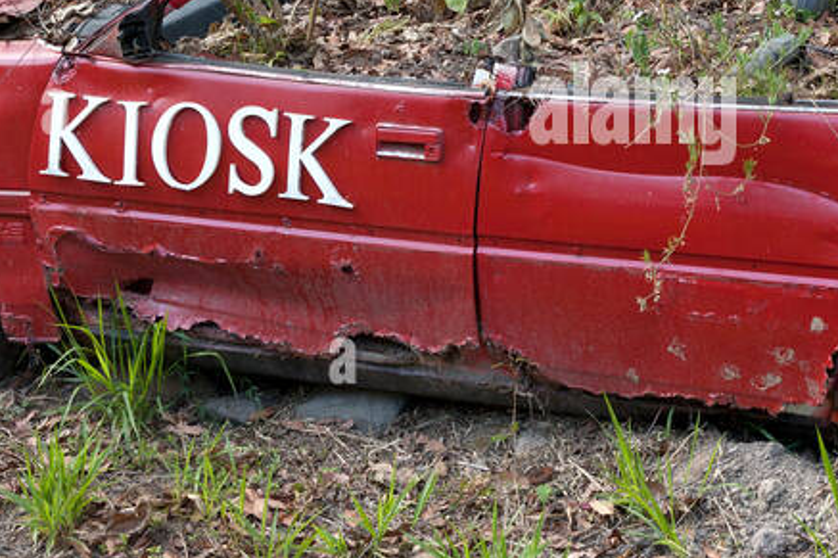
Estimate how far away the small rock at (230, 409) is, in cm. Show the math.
Edges: (197, 414), (271, 403)
Actual size: about 19.3 cm
Apparent size = sqrt((271 - 197)^2 + (414 - 403)^2) = 75 px
Focal length: about 1960 px
Depth = focal length * actual size / apparent size = 1960 * 19.3 / 75 = 504.4 cm
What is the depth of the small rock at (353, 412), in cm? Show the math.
Edges: (293, 403), (400, 416)
Actual size: about 27.7 cm
Apparent size = sqrt((400 - 293)^2 + (416 - 403)^2) = 108 px
Depth = focal length * actual size / apparent size = 1960 * 27.7 / 108 = 502.7 cm
